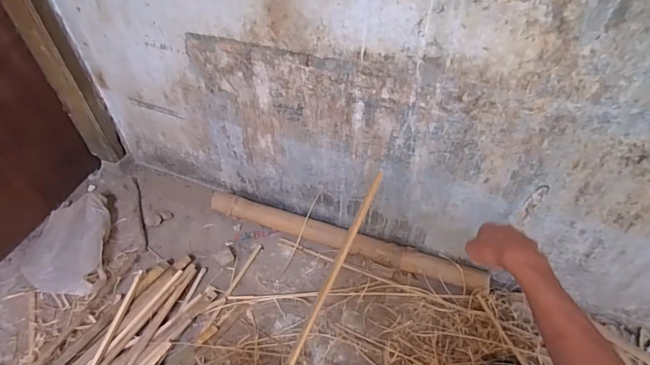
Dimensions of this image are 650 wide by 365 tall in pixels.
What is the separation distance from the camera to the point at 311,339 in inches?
40.47

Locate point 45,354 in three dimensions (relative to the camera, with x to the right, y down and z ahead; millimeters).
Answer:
(-715, 441, 1011)

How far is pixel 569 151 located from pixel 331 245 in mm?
696

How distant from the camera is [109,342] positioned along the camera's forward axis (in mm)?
993

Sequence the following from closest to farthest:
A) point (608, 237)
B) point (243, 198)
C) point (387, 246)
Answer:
point (608, 237) < point (387, 246) < point (243, 198)

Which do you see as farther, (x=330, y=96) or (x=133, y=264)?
(x=133, y=264)

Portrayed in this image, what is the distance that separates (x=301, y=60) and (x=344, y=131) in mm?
198

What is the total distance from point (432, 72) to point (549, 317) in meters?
0.482

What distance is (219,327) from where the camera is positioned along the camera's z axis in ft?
3.438

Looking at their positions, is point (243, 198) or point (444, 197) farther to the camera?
point (243, 198)

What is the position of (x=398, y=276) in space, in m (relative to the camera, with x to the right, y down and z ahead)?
(0.212, 0.271, 1.142)

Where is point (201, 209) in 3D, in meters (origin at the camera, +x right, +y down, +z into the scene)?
(-0.418, 0.092, 1.336)

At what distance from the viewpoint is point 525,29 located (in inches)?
25.31

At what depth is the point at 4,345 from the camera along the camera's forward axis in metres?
1.047

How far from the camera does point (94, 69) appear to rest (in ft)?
3.803

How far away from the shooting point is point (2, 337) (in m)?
1.061

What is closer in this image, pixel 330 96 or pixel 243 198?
pixel 330 96

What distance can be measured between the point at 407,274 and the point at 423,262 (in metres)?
0.063

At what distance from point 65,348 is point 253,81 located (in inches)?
32.85

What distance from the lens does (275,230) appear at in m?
1.259

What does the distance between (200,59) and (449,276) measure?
2.871 feet

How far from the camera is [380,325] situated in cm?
104.7

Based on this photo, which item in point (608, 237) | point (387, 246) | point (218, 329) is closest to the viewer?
point (608, 237)
